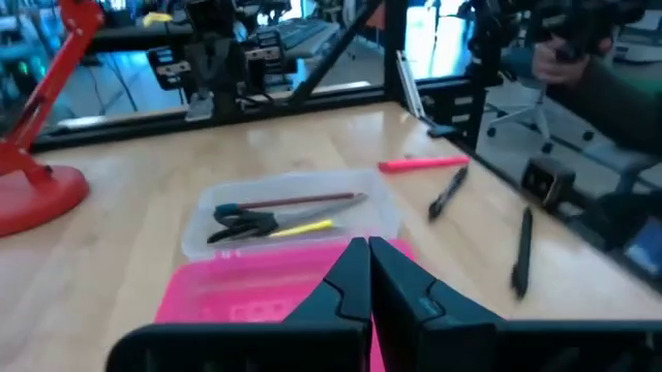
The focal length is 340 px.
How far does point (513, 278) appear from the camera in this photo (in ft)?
1.09

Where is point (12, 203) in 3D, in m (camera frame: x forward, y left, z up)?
(0.438, 0.424, -0.018)

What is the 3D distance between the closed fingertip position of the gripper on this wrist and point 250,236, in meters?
0.29

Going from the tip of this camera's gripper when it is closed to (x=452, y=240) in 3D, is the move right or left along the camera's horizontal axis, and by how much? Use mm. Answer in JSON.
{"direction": "right", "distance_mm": 127}

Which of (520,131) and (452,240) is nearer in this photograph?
(452,240)

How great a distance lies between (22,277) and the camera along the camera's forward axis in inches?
14.26

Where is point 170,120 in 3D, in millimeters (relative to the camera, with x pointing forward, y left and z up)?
(699, 343, 145)

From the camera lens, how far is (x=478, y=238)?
0.39 m

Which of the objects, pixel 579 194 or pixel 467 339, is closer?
pixel 467 339

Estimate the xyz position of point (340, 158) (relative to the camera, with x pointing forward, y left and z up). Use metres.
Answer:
(0.564, -0.012, 0.052)

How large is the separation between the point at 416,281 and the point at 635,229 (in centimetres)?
44.7

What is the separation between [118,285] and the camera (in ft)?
1.14

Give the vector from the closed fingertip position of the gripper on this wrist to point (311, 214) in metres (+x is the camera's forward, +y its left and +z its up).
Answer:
(0.325, 0.038, -0.013)

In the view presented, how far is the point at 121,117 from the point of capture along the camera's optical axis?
72.6cm

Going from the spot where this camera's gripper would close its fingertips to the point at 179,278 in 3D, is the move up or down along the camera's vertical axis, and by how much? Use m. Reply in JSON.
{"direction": "down", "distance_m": 0.065}

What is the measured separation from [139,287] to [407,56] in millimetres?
654

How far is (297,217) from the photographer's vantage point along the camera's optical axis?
430 mm

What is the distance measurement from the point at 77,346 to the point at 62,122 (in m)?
0.62

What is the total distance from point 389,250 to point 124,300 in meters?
0.34

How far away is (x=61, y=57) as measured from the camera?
18.19 inches

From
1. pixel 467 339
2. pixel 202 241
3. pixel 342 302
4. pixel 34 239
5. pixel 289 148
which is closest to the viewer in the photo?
pixel 467 339

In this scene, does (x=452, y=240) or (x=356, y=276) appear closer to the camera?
(x=356, y=276)

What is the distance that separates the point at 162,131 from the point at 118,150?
9.0 centimetres

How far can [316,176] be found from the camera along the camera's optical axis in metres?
0.47

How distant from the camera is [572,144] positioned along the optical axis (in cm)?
222.8

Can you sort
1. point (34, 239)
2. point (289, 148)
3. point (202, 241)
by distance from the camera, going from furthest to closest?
point (289, 148) → point (34, 239) → point (202, 241)

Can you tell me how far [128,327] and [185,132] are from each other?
0.47 m
